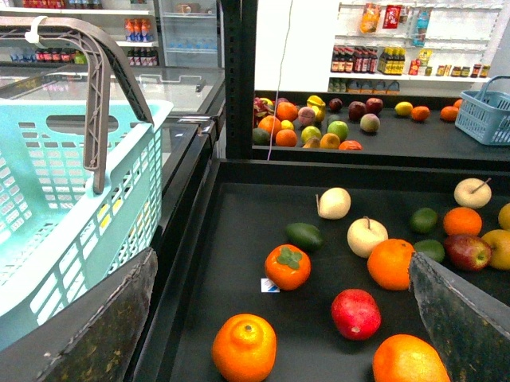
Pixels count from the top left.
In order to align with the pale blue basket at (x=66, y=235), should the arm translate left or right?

The answer is left.

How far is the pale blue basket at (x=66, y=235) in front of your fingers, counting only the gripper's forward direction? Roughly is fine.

3 inches in the pointing direction.

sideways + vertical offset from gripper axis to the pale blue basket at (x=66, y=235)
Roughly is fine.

The gripper should go 5 inches to the left and 2 inches down.

